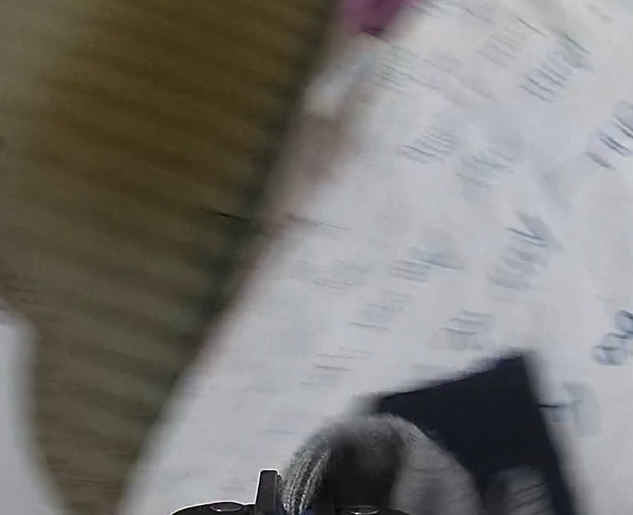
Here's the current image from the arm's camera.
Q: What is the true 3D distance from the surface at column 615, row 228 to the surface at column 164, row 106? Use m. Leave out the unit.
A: 1.025
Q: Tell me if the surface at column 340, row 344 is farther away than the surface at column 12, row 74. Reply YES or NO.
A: NO.
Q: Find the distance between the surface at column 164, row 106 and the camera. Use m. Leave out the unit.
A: 1.057
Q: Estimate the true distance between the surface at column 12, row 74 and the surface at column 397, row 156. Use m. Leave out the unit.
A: 0.961
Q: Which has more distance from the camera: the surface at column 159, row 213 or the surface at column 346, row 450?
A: surface at column 159, row 213
